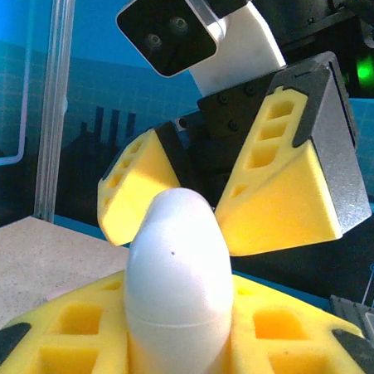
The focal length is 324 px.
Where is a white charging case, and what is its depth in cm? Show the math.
Pixel: (178, 283)
Opposite edges: (124, 280), (231, 280)
Span in the image = 231 − 124 = 107 px
True span ≈ 2.0 cm
Depth = focal length × true span / span in the image = 324 × 2.0 / 107 = 6.1 cm
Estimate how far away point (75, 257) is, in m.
0.661
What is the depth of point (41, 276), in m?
0.574
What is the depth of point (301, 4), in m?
0.196
